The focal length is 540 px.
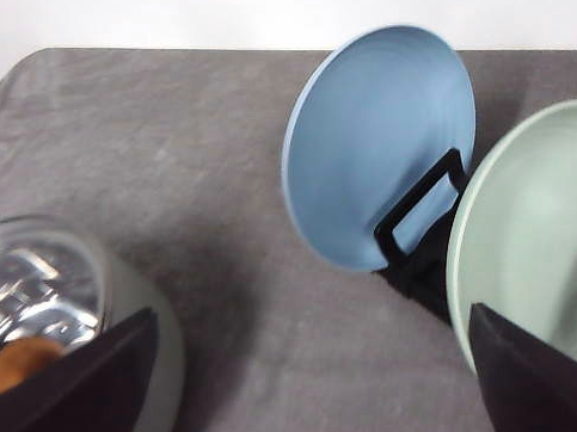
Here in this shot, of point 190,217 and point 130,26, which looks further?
point 130,26

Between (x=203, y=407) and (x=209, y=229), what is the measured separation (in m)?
0.192

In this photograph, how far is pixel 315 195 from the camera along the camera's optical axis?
0.425m

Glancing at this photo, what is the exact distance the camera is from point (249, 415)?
461mm

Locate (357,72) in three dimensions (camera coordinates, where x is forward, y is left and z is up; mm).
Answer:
(416, -54, 112)

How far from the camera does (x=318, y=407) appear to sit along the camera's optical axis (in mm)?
445

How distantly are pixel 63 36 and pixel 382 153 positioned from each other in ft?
2.325

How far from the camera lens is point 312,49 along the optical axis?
72.8 centimetres

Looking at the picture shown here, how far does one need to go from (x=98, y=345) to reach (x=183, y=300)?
45.6cm

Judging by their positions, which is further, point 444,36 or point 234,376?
point 444,36

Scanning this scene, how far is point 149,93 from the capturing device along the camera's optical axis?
0.791 meters

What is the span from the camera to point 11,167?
0.790 metres

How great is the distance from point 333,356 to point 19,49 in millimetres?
873

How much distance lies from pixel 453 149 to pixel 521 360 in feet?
1.226

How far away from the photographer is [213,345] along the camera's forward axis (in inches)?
20.12

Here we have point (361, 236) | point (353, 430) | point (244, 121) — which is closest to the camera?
point (353, 430)

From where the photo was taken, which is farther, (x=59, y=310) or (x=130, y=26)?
(x=130, y=26)

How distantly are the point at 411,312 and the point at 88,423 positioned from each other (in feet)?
1.308

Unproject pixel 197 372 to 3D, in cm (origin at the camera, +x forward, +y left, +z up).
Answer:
(50.0, 8.2, -14.2)

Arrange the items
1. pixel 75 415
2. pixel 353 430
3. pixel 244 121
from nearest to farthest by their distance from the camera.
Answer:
1. pixel 75 415
2. pixel 353 430
3. pixel 244 121

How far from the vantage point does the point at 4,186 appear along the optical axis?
767mm

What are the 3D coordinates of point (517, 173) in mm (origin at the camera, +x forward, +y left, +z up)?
(338, -146, 27)

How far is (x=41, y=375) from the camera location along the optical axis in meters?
0.095
